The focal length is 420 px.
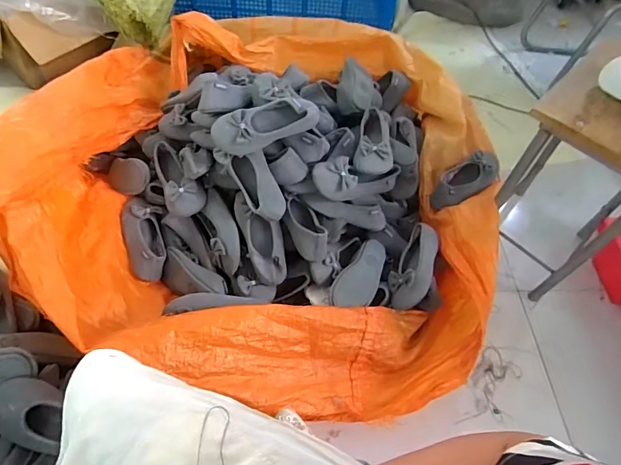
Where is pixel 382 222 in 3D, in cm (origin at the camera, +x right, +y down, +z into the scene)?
(18.4, -2.7, 107.8)

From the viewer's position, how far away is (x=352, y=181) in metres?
0.967

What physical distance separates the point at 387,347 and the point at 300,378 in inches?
8.05

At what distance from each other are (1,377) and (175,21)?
100.6 cm

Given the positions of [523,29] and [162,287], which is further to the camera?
[523,29]

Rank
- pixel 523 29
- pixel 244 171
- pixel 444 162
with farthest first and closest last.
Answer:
pixel 523 29 > pixel 444 162 > pixel 244 171

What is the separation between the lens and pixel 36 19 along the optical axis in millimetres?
1249

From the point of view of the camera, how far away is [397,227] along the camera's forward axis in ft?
3.826

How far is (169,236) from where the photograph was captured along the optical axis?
1079 mm

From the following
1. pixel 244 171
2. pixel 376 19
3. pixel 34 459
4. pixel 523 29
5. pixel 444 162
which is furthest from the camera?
pixel 523 29

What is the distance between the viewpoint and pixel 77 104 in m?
0.985

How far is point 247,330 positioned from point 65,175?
1.750ft

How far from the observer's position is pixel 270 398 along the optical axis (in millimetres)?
812

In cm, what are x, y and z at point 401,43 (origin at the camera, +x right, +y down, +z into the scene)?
(28.0, -58.0, 128.7)

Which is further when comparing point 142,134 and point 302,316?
point 142,134

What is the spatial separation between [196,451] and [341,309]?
0.483 m

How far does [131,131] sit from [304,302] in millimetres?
690

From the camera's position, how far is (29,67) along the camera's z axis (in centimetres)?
132.8

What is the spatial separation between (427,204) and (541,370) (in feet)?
1.636

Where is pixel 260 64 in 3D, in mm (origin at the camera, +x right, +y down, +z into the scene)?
(-160, -535, 1334)

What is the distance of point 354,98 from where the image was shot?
1137 mm

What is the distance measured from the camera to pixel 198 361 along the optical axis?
784 mm

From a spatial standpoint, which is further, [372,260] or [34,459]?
[372,260]
